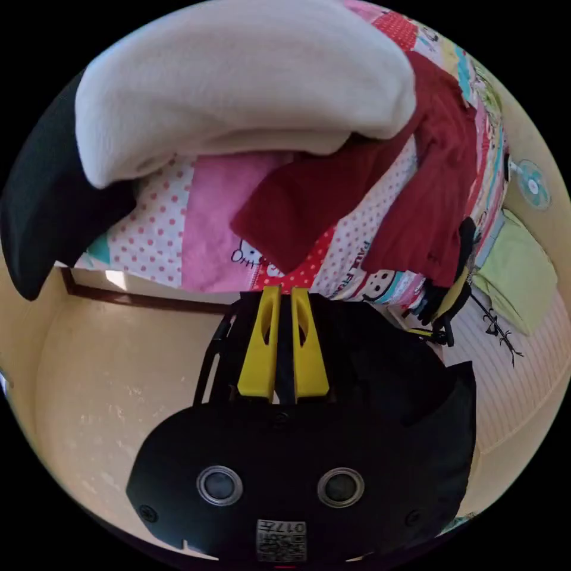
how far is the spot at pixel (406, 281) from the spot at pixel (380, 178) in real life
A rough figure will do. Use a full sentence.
The Euclidean distance from the spot at pixel (380, 178) to the spot at pixel (406, 281) measures 36 cm.
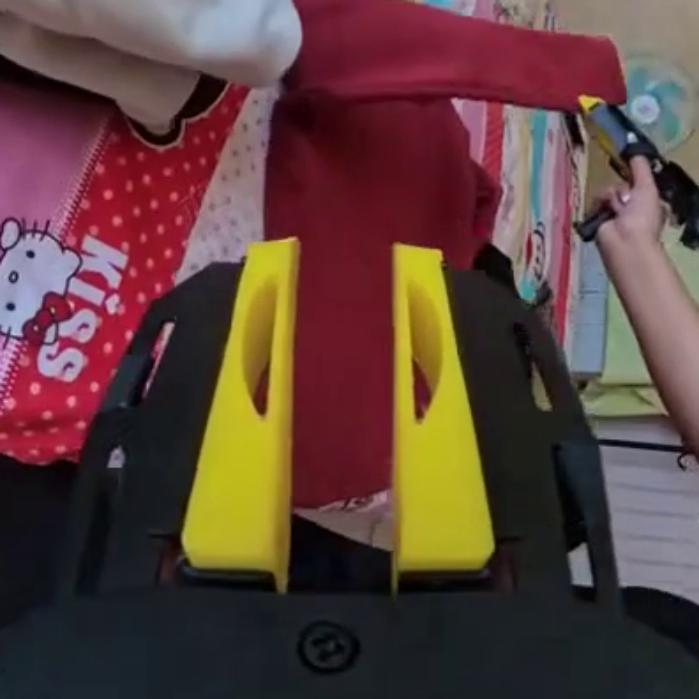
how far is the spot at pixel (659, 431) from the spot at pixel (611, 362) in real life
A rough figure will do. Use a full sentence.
The Euclidean distance from the spot at pixel (611, 362) to the spot at pixel (659, 431) measures 49 cm.
